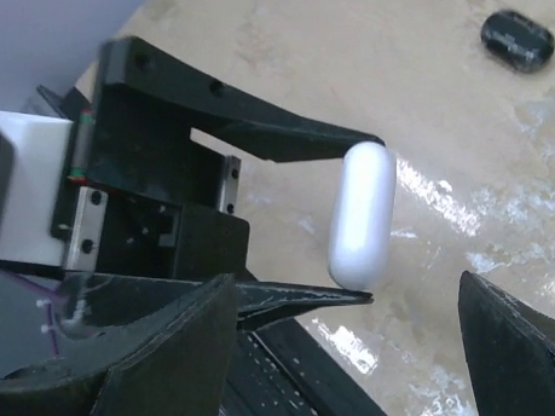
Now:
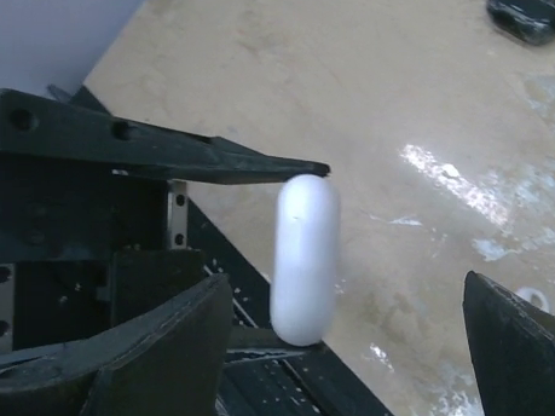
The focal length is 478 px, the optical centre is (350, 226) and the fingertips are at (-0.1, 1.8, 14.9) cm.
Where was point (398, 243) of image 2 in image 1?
[395, 254]
